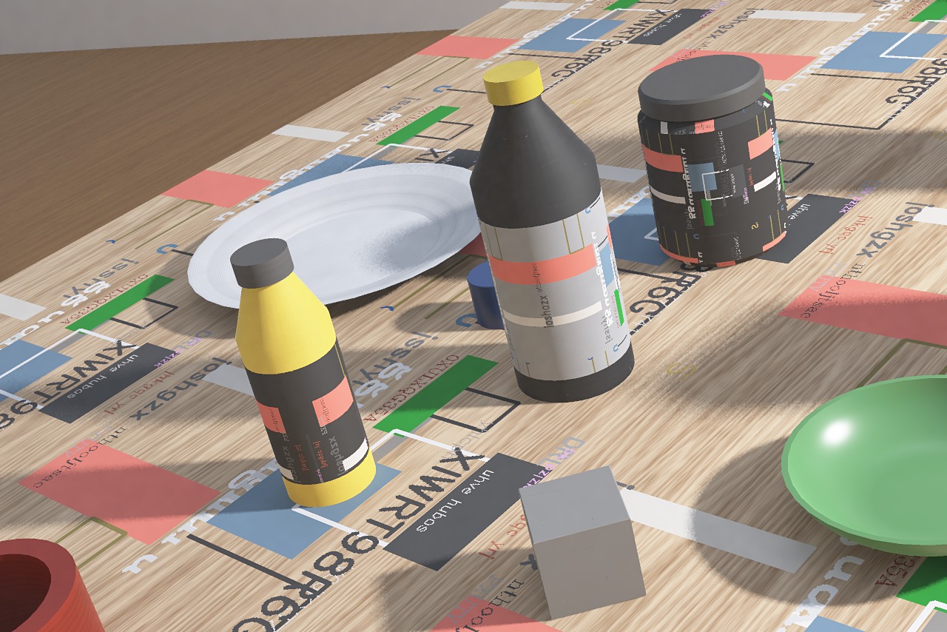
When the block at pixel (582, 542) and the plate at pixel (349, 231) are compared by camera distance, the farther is the plate.
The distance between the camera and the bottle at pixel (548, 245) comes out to 771 millimetres.
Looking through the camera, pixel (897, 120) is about 1056 millimetres away.
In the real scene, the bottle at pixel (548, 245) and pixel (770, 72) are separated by 500 millimetres, point to point.
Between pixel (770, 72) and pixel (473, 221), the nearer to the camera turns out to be pixel (473, 221).
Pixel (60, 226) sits 3089 millimetres from the camera.
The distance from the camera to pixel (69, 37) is 4377 millimetres.
